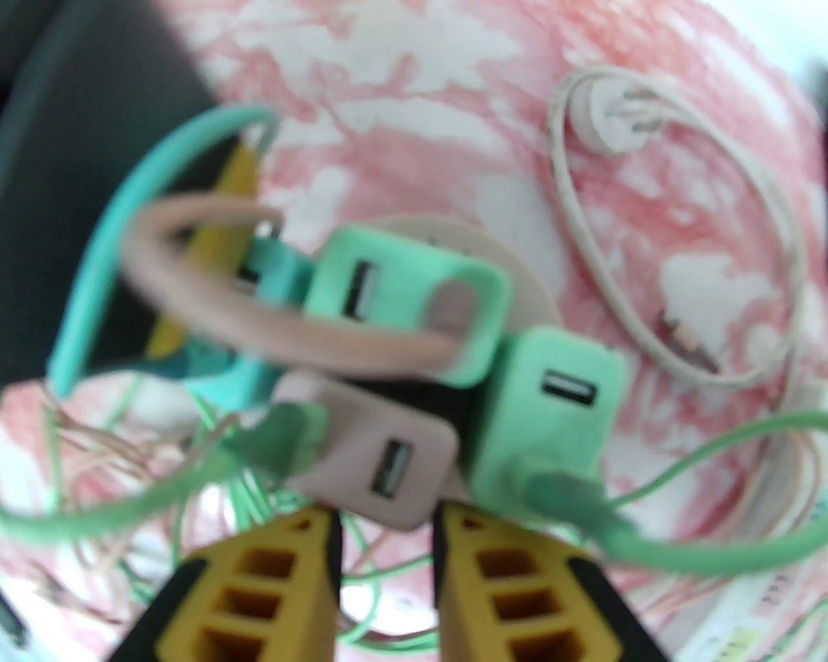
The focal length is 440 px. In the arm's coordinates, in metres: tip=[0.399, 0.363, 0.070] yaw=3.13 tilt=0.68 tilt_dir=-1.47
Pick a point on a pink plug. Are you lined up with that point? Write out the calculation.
Pink plug: pixel (382, 465)
Spot straight below the gripper: (397, 528)
Gap right in the image ≈ -0.002 m
Gap up in the image ≈ 0.018 m
Image right, in the arm's axes = (cos(yaw), sin(yaw)) = (cos(3.13), sin(3.13)) = (-1.000, 0.012)
Image up, in the arm's axes = (-sin(yaw), cos(yaw)) = (-0.012, -1.000)
Move = gap right · image right + gap up · image up = -0.002 · (-1.000, 0.012) + 0.018 · (-0.012, -1.000) = (0.002, -0.018) m
Goal = tip + move = (0.399, 0.363) + (0.002, -0.018) = (0.401, 0.345) m
Distance to move = √(0.002² + (-0.018)²) = 0.018 m
Lined up (within 0.02 m)? 0.018 < 0.02, so yes
